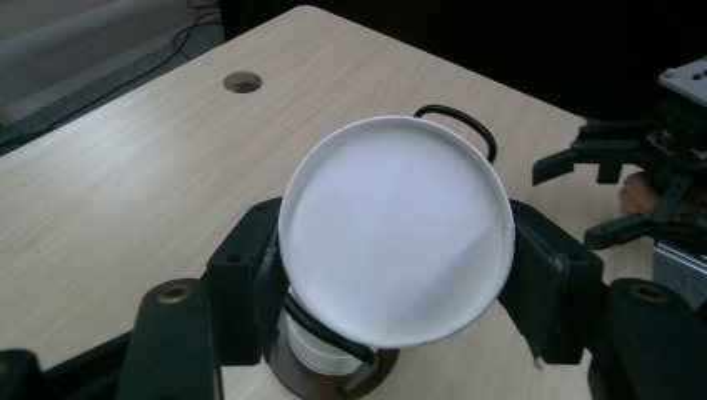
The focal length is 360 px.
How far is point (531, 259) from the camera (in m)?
0.08
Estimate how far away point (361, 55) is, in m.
0.54
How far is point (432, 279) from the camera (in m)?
0.08
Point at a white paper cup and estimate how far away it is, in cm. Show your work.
Pixel: (397, 229)
Edge pixels: (281, 254), (510, 208)
Size in pixels = sqrt((510 - 281)^2 + (254 - 208)^2) = 234 px
Actual size ≈ 5.3 cm
Depth = focal length * actual size / size in pixels = 360 * 5.3 / 234 = 8.2 cm
